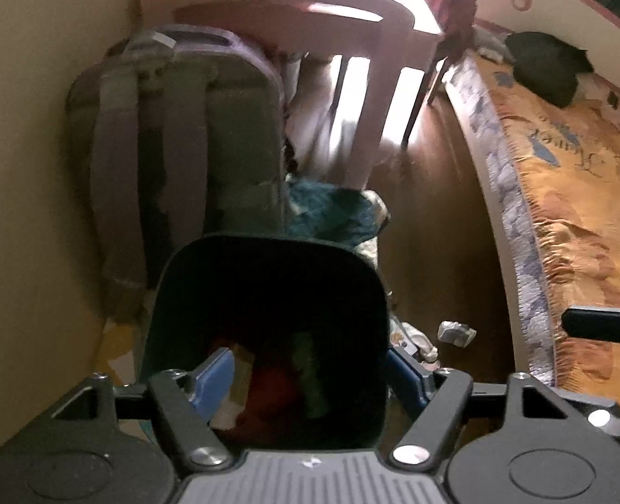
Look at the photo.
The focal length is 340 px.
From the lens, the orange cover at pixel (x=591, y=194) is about 0.839 metres away.
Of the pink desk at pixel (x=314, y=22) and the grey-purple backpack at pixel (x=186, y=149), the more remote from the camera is the pink desk.
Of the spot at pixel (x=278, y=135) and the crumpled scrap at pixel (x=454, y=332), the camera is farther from the crumpled scrap at pixel (x=454, y=332).
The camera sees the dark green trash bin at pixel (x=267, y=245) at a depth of 0.347 metres.
